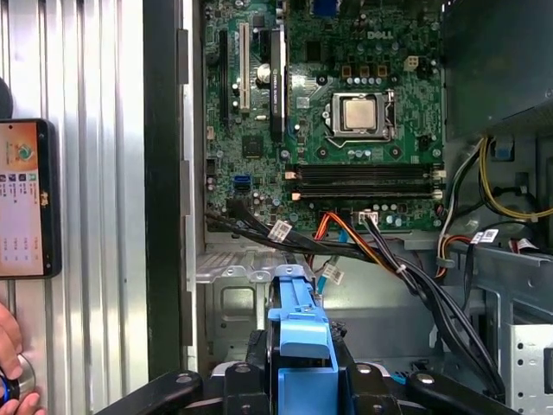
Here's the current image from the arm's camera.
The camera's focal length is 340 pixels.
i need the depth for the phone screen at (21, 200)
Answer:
Approximately 35.1 centimeters
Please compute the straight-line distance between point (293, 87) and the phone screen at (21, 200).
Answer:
Approximately 30.5 centimeters
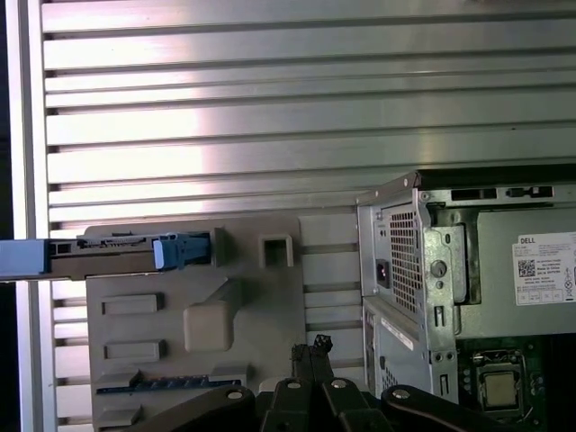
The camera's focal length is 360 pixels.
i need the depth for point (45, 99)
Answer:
Approximately 36.7 centimeters
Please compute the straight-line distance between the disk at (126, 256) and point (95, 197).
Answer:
Approximately 19.0 centimeters
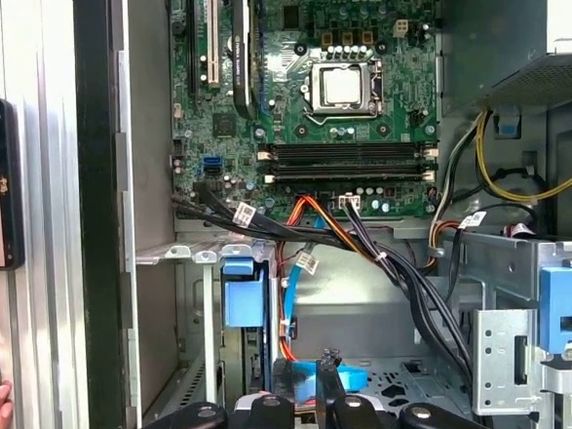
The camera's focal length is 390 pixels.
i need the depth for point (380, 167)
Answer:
Approximately 35.2 centimeters
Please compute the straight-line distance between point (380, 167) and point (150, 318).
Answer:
Approximately 23.4 centimeters
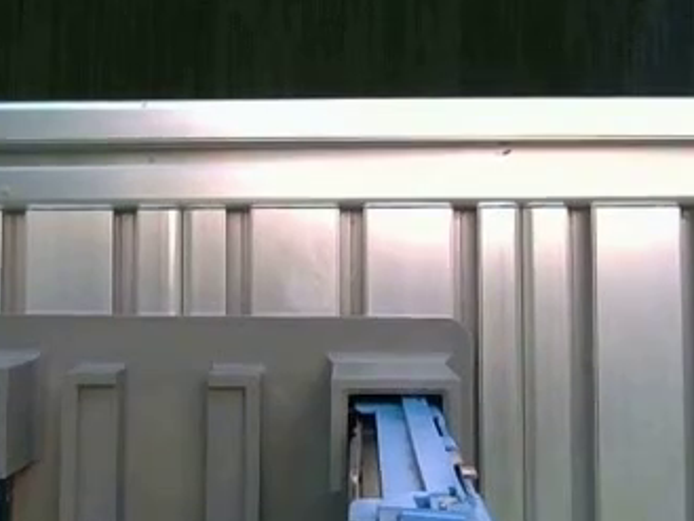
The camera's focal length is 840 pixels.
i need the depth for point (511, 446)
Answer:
Approximately 29.1 centimeters
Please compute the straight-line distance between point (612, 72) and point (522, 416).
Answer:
Approximately 87.4 centimeters
